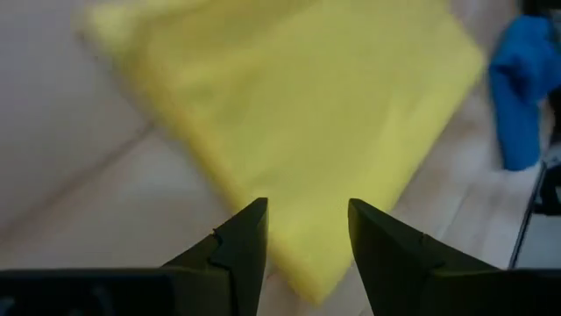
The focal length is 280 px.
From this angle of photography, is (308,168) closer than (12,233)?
No

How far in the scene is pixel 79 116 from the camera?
106 mm

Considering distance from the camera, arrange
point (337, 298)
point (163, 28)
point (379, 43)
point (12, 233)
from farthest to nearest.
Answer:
1. point (379, 43)
2. point (337, 298)
3. point (163, 28)
4. point (12, 233)

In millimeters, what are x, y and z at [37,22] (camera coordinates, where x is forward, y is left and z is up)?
(101, 88, 50)

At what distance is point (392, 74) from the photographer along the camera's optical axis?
0.677 ft

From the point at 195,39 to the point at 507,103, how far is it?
1.129 ft

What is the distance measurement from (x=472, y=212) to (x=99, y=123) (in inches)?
11.86

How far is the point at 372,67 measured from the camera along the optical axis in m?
0.195

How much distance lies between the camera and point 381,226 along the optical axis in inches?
3.08

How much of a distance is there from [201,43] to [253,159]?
0.197 feet

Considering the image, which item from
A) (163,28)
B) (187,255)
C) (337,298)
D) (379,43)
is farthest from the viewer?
(379,43)

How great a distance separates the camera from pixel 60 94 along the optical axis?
104mm

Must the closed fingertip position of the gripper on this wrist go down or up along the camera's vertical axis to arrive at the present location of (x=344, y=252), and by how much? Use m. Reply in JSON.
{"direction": "down", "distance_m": 0.038}

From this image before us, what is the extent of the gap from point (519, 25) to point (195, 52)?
384mm

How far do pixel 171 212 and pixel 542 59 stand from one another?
1.354ft

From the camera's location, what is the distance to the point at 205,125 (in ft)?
0.431

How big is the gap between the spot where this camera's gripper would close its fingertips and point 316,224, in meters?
0.060

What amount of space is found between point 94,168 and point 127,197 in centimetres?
1.6

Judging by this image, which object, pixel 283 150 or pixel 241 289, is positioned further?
pixel 283 150

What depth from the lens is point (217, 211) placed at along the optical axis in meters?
0.134

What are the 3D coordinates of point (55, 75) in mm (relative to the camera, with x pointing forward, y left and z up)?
(103, 84, 31)

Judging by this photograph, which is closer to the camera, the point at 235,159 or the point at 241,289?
the point at 241,289

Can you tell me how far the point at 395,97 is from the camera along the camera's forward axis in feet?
0.681

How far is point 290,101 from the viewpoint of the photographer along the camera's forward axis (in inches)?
6.21

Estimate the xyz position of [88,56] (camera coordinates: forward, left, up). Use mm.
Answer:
(108, 75, 40)

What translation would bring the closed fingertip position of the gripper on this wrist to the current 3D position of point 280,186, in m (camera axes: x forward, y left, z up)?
(0.044, 0.011, 0.006)

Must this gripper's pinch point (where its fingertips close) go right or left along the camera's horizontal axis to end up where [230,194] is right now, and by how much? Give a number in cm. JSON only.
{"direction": "left", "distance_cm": 3.5}
